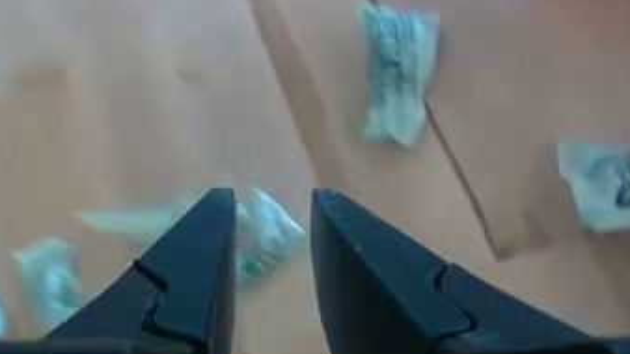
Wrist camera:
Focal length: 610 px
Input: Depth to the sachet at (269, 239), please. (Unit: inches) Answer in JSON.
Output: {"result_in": 8.1}
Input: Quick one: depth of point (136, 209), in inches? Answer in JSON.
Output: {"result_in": 9.2}
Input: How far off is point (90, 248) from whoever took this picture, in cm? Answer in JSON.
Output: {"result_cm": 23.5}
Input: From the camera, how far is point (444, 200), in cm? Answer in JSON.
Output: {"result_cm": 20.9}
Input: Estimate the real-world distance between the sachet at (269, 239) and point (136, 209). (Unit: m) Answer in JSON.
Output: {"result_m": 0.062}
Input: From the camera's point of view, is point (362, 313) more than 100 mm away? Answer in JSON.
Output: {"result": false}
